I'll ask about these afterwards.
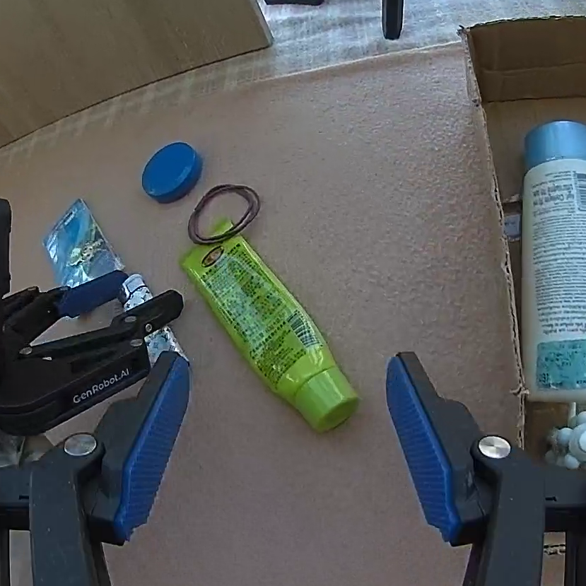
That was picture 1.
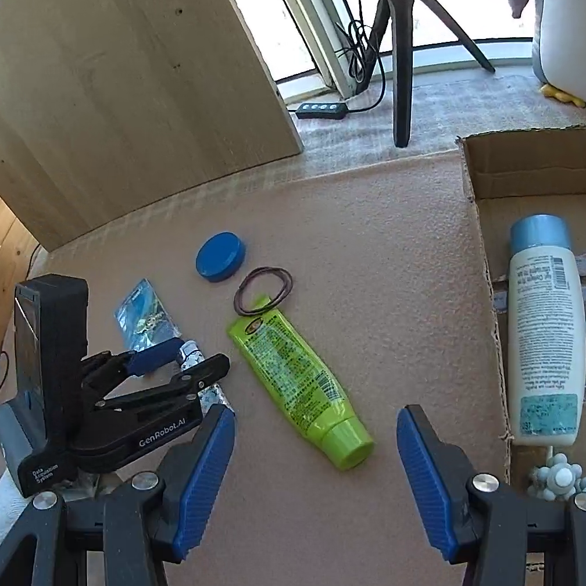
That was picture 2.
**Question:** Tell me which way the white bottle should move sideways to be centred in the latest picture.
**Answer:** left

